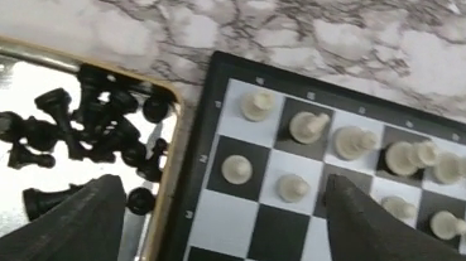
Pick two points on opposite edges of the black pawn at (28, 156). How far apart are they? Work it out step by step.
Physical span ~ 2.2 cm
Opposite edges: (9, 156), (52, 156)
Apparent span = 52 - 9 = 43 px
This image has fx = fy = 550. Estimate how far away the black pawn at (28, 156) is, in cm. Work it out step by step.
Depth = focal length * physical span / apparent span = 550 * 2.2 / 43 = 28.1 cm
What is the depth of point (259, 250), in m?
0.304
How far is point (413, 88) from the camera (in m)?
0.351
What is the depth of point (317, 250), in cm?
30.9
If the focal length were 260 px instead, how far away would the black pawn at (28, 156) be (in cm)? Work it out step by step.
Depth = focal length * physical span / apparent span = 260 * 2.2 / 43 = 13.3 cm
